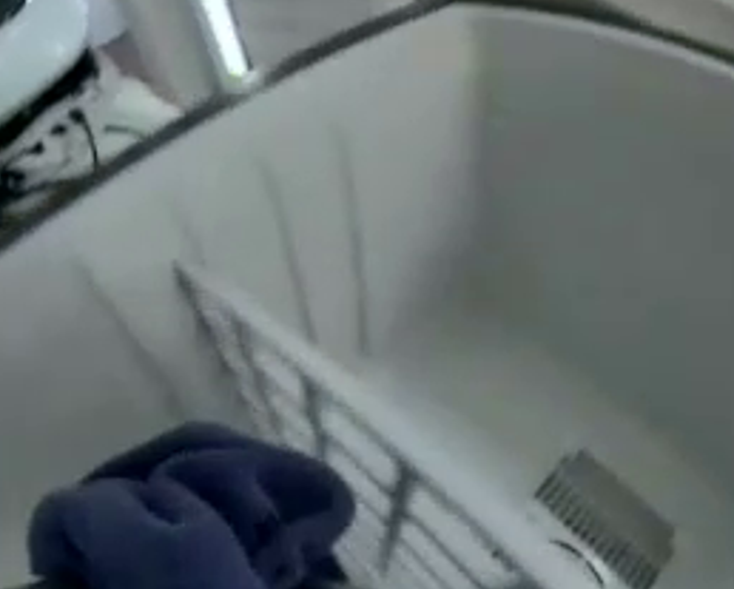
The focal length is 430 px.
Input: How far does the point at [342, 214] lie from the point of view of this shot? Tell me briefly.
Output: About 20.3 cm from the camera.
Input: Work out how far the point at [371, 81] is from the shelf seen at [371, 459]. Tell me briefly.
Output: 15.2 cm or so.
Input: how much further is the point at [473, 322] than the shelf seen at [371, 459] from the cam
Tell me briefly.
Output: About 20.0 cm further away.
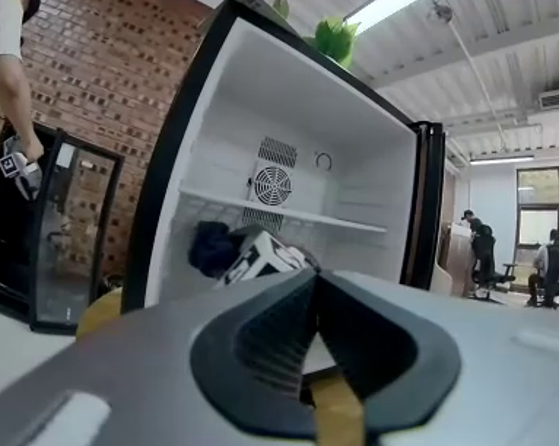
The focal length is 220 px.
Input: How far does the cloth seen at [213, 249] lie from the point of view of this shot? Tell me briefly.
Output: About 34.1 cm from the camera.
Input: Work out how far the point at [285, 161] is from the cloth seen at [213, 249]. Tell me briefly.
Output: 22.7 cm or so.
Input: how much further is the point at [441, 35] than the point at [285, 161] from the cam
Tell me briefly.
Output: About 75.9 cm further away.
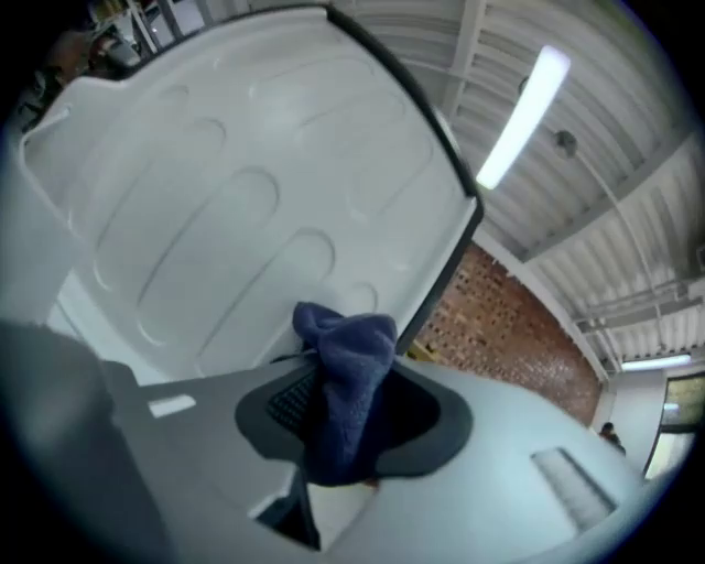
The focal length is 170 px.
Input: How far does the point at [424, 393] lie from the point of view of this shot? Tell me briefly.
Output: About 6.5 cm from the camera.
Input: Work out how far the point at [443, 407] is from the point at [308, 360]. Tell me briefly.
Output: 7.5 cm or so.
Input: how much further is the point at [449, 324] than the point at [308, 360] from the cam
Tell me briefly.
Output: About 141.6 cm further away.
